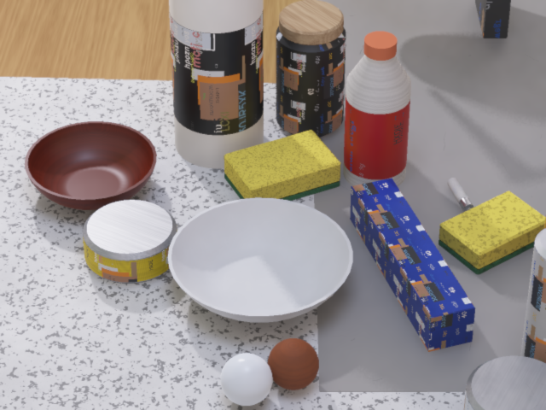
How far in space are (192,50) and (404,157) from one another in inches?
8.94

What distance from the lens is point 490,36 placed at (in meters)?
1.842

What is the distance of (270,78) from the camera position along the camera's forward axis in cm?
296.7

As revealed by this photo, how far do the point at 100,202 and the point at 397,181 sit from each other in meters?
0.286

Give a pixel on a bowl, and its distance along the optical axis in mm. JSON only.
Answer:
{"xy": [260, 259], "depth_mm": 1544}

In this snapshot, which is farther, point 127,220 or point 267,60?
point 267,60

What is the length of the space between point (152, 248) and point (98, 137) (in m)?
0.196

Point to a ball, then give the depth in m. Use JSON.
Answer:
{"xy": [293, 364], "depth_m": 1.390}

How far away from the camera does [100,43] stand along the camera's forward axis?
3.055 metres

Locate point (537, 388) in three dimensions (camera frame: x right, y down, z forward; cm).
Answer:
(21.2, 14.7, 136.9)

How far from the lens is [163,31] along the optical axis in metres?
3.087

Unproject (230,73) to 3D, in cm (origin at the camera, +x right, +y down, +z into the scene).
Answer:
(-3.9, -12.3, 159.3)

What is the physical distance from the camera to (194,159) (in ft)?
5.446

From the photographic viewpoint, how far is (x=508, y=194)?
1.585 meters

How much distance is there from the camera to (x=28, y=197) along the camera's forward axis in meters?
1.623

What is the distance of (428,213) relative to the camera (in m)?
1.604

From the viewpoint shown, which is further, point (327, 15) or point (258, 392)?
point (327, 15)

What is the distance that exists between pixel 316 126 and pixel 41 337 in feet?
1.237

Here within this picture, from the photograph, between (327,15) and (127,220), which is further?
(327,15)
